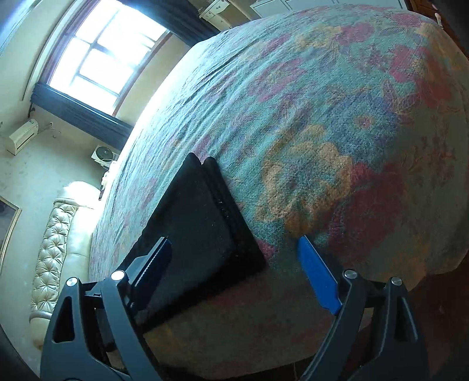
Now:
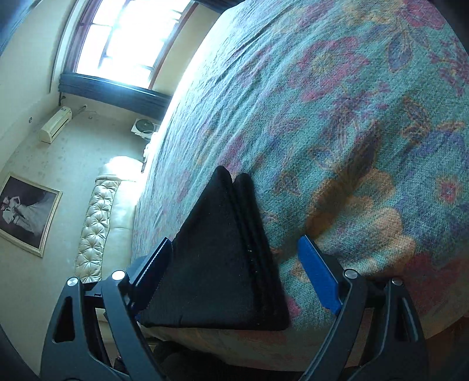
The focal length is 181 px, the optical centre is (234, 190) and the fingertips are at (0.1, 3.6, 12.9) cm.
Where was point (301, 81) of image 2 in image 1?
[257, 90]
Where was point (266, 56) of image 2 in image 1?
[231, 78]
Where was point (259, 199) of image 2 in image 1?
[224, 172]
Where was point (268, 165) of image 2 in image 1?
[232, 147]
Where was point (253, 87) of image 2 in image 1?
[219, 101]
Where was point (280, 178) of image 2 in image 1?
[242, 152]
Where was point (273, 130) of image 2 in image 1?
[235, 124]
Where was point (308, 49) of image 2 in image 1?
[265, 69]
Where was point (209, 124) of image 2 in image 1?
[177, 136]
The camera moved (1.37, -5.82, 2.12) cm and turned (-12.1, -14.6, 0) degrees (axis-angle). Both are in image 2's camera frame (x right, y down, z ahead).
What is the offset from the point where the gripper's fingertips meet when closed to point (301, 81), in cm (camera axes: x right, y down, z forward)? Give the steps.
Match in image 1: (257, 90)
Lens distortion: significant, but it mostly cancels in the depth
With the camera's turn undone = (257, 90) rotated by (12.1, 14.6, 0) degrees = (315, 21)
Disparity in y = 21 - 81 = -60 px
Pixels from centre = 21 - 190 = -169 px
Depth = (focal length * move down - pixels from centre * move ahead) / disparity = (181 * (-5.82) - (-169) * 2.12) / (-60) = (-1053.42 - (-358.28)) / (-60) = -695.14 / (-60) = 11.6 cm
Right of the camera: about 5.2 cm
Down from the camera: about -8.5 cm
From the fingertips = (right, down, depth) - fingertips = (5.2, -8.5, 11.6) - (0.1, 3.6, 12.9) = (5.1, -12.1, -1.3) cm
If I closed now, would that point be between the fingertips? no
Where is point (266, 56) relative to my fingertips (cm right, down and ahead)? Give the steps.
Match in image 1: (231, 78)
Lens distortion: too large to triangulate
Depth by eye: about 17.4 cm
Right of the camera: about 3.9 cm
Down from the camera: about -16.4 cm
From the fingertips = (right, down, depth) - fingertips = (3.9, -16.4, 17.4) - (0.1, 3.6, 12.9) = (3.8, -20.0, 4.5) cm
If I closed now, would that point be between the fingertips? no
